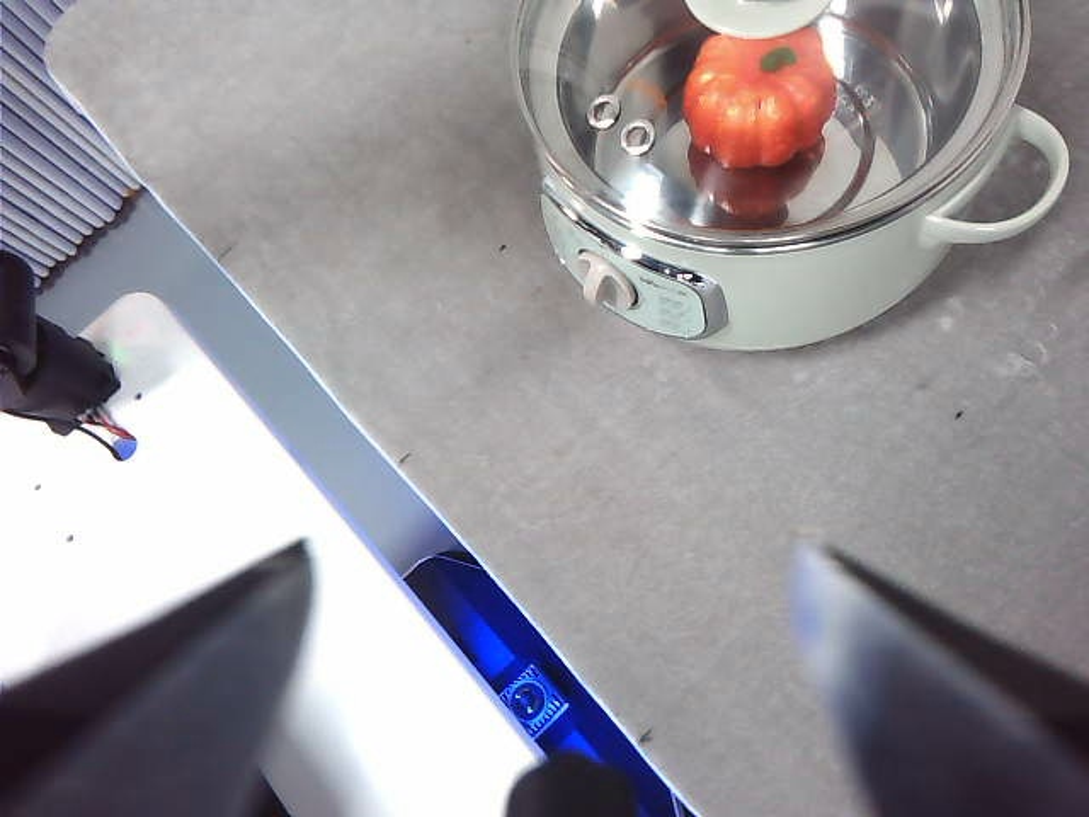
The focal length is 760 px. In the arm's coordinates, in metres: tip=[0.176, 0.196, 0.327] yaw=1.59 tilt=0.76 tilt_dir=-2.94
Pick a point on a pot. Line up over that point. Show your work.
Pot: at (841, 228)
Going straight down, the gripper lands at: (644, 658)
Offset right in the image ≈ 0.097 m
Offset up in the image ≈ 0.171 m
Image right, in the arm's axes = (cos(yaw), sin(yaw)) = (cos(1.59), sin(1.59)) = (-0.019, 1.000)
Image up, in the arm's axes = (-sin(yaw), cos(yaw)) = (-1.000, -0.019)
Move = offset right × image right + offset up × image up = 0.097 × (-0.019, 1.000) + 0.171 × (-1.000, -0.019) = (-0.173, 0.094) m
Target = tip + move = (0.176, 0.196) + (-0.173, 0.094) = (0.003, 0.290) m
Length of the move = √((-0.173)² + 0.094²) = 0.197 m
Lined up before the move (within 0.02 m)? 0.197 ≥ 0.02, so no
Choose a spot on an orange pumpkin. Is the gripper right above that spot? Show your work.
Orange pumpkin: at (758, 94)
Going straight down, the gripper lands at: (644, 658)
Offset right in the image ≈ 0.072 m
Offset up in the image ≈ 0.277 m
Image right, in the arm's axes = (cos(yaw), sin(yaw)) = (cos(1.59), sin(1.59)) = (-0.019, 1.000)
Image up, in the arm's axes = (-sin(yaw), cos(yaw)) = (-1.000, -0.019)
Move = offset right × image right + offset up × image up = 0.072 × (-0.019, 1.000) + 0.277 × (-1.000, -0.019) = (-0.278, 0.067) m
Target = tip + move = (0.176, 0.196) + (-0.278, 0.067) = (-0.102, 0.263) m
Length of the move = √((-0.278)² + 0.067²) = 0.286 m
Lined up (within 0.02 m)? 0.286 ≥ 0.02, so no
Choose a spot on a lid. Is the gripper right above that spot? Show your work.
Lid: at (928, 72)
Going straight down, the gripper lands at: (644, 658)
Offset right in the image ≈ 0.163 m
Offset up in the image ≈ 0.292 m
Image right, in the arm's axes = (cos(yaw), sin(yaw)) = (cos(1.59), sin(1.59)) = (-0.019, 1.000)
Image up, in the arm's axes = (-sin(yaw), cos(yaw)) = (-1.000, -0.019)
Move = offset right × image right + offset up × image up = 0.163 × (-0.019, 1.000) + 0.292 × (-1.000, -0.019) = (-0.295, 0.157) m
Target = tip + move = (0.176, 0.196) + (-0.295, 0.157) = (-0.119, 0.353) m
Length of the move = √((-0.295)² + 0.157²) = 0.334 m
Lined up (within 0.02 m)? 0.334 ≥ 0.02, so no
